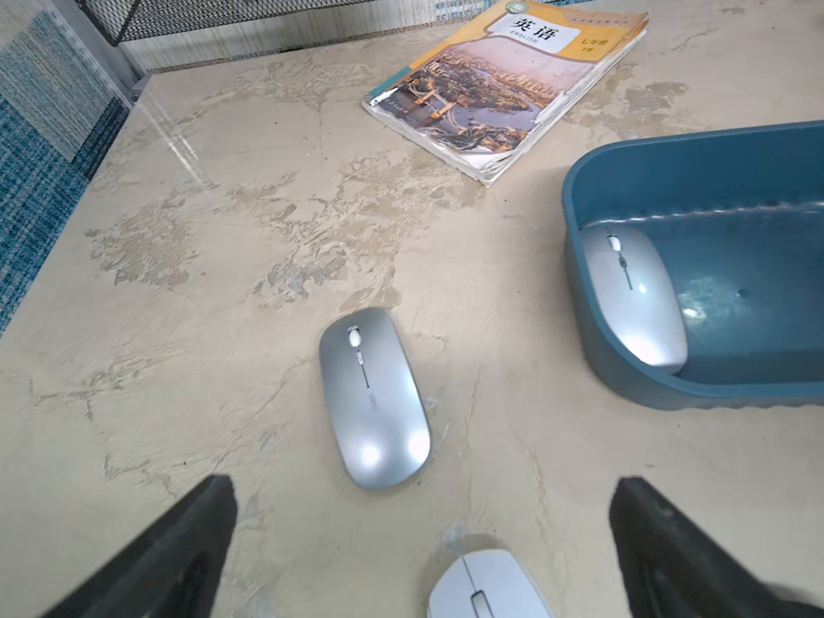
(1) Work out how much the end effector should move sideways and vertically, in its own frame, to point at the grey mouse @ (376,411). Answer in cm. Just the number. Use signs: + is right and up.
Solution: [-3, -9]
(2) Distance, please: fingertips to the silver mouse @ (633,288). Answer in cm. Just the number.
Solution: 20
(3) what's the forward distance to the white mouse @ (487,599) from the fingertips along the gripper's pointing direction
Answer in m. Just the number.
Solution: 0.04
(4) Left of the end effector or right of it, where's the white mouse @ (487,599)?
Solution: right
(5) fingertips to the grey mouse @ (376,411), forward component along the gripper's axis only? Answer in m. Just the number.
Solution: 0.11
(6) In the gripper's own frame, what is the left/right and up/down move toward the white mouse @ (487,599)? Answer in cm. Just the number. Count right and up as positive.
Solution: [3, -12]
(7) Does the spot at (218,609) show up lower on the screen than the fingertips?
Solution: yes
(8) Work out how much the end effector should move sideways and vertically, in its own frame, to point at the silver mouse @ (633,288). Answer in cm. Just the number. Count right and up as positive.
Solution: [13, -3]
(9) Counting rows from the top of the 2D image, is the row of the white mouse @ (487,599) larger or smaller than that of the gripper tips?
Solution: larger
